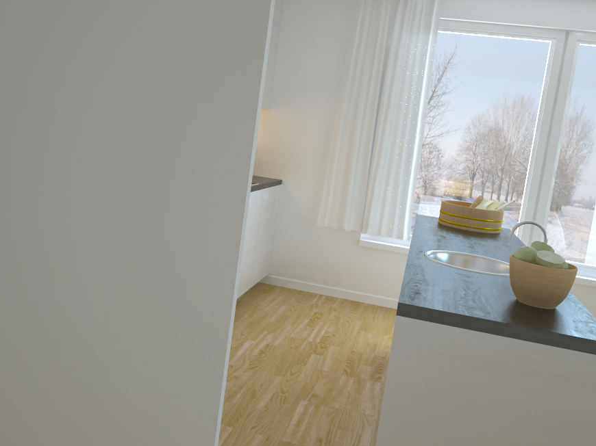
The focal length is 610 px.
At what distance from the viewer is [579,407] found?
1.73m

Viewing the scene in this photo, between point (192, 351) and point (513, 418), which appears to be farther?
point (513, 418)

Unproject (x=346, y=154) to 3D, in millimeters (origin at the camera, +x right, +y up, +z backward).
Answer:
(415, 586, -5141)

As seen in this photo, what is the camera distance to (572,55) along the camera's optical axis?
4.79 metres

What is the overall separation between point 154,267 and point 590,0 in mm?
4795

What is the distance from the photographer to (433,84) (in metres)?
5.07

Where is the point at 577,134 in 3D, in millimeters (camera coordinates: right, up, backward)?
(2238, 712, -4891)

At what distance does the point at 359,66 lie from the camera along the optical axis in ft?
16.5

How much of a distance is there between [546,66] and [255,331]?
10.2ft

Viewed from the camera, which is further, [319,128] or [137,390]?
[319,128]

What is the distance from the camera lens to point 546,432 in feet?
5.77

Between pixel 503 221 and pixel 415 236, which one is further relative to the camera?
pixel 503 221

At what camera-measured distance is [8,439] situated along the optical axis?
1075 mm

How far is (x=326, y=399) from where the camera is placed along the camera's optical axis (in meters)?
3.32

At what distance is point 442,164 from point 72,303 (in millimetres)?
4466

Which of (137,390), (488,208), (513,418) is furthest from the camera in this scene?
(488,208)

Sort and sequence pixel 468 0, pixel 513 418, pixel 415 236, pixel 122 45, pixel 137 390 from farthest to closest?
pixel 468 0, pixel 415 236, pixel 513 418, pixel 137 390, pixel 122 45

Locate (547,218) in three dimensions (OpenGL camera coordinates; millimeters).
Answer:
(2030, 39, -5002)

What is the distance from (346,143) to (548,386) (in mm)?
3582

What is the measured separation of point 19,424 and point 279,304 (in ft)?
12.8

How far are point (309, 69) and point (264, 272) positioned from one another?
1805mm

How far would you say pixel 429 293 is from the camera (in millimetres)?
1968

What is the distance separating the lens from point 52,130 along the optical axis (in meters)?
0.98
